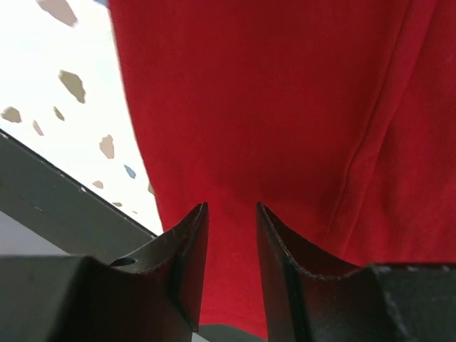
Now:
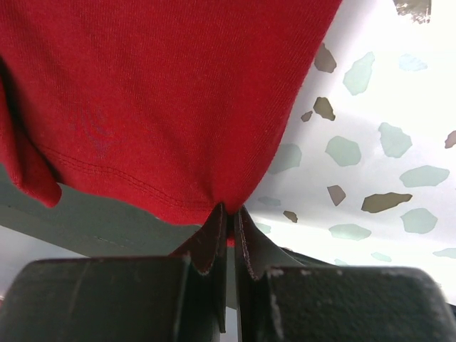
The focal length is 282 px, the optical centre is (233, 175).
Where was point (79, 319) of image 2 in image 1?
on the gripper
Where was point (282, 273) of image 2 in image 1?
on the gripper
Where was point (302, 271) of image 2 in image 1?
on the gripper
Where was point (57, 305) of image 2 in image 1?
on the gripper
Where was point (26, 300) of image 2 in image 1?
on the gripper
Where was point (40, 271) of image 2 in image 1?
on the gripper
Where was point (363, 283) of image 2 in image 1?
on the gripper
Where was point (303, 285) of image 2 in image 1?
on the gripper
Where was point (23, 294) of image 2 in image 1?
on the gripper
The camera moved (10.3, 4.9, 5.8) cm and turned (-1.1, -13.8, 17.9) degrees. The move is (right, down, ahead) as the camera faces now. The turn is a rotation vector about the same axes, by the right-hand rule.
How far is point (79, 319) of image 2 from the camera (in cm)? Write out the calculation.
Same point in image 1: it moves with the camera, so can't triangulate
Depth by eye ~ 3.0 cm
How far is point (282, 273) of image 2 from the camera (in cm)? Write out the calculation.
Same point in image 1: it moves with the camera, so can't triangulate
Depth by eye ~ 3.3 cm
